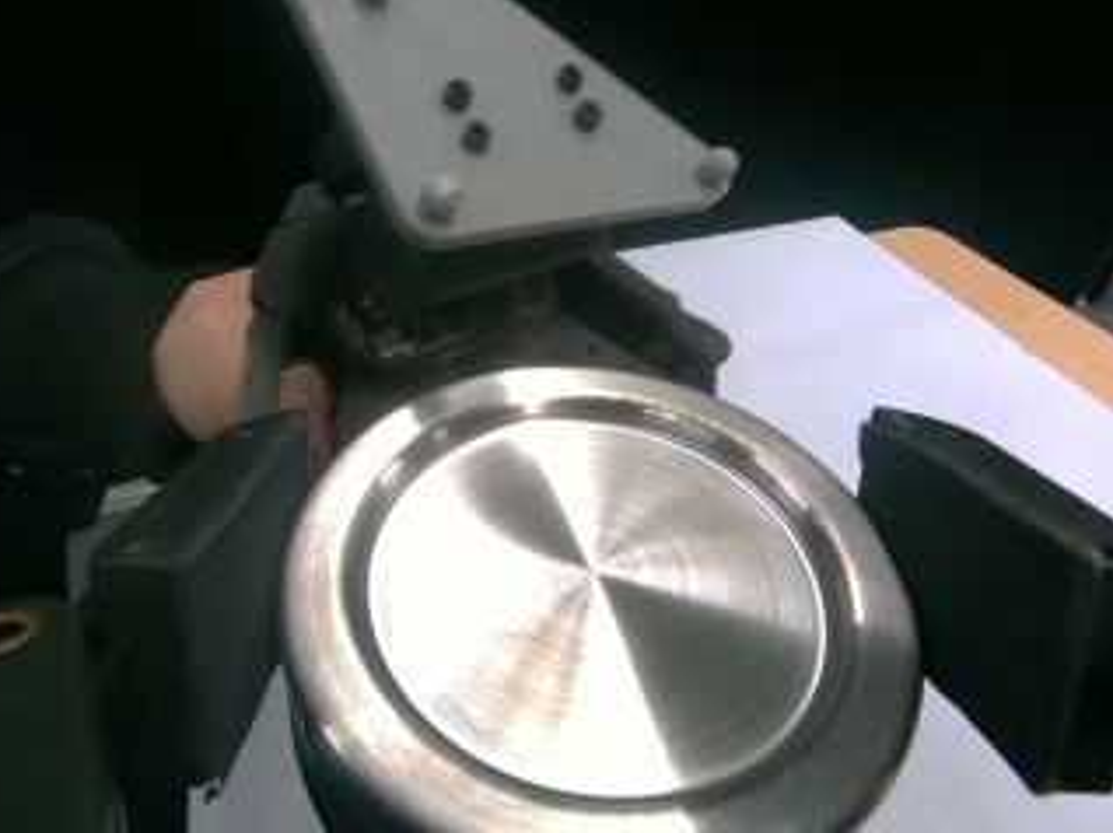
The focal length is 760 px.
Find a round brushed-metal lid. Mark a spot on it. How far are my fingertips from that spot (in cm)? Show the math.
Where the fingertips would meet: at (577, 456), depth: about 11.2 cm
Round brushed-metal lid: at (603, 631), depth: about 7.7 cm
Ahead = object depth - fingertip depth = 7.7 - 11.2 = -3.5 cm
Right of the fingertips: about 0.0 cm
Down from the fingertips: about 1.6 cm
Straight-line distance = sqrt(ahead^2 + right^2 + down^2) = sqrt((-3.5)^2 + 0.0^2 + 1.6^2) = 3.8 cm
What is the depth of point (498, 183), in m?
0.113
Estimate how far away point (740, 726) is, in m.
0.071
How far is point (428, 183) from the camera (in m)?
0.107
